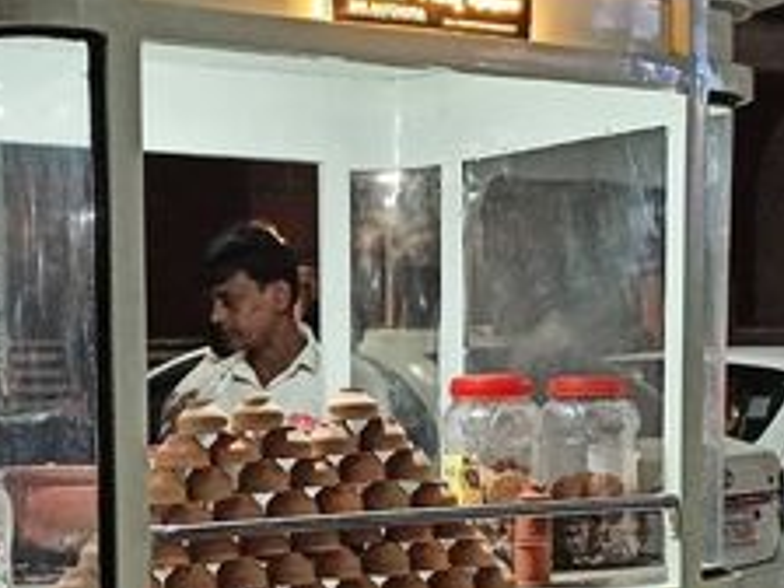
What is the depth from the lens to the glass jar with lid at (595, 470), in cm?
352.6
